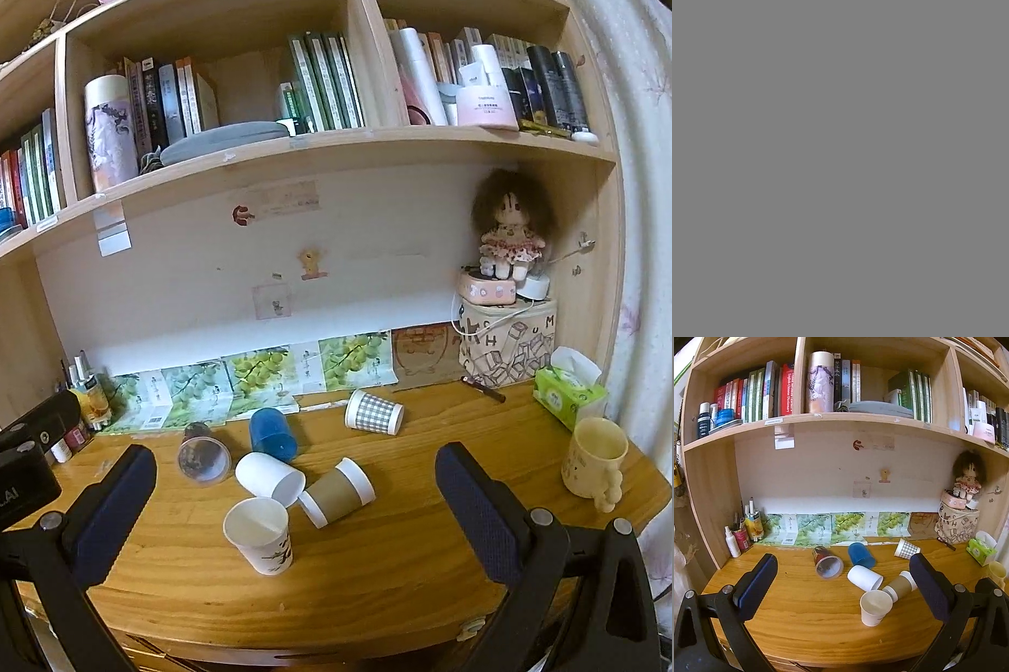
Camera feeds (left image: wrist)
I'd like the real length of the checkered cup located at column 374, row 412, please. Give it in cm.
9.8 centimetres.

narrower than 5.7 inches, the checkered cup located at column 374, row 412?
Yep.

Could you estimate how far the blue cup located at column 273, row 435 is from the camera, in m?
0.515 metres.

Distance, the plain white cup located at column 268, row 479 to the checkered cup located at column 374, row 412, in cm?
20.8 centimetres.

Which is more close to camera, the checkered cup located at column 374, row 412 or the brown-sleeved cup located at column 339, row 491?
The brown-sleeved cup.

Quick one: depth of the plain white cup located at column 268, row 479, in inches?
17.1 inches.

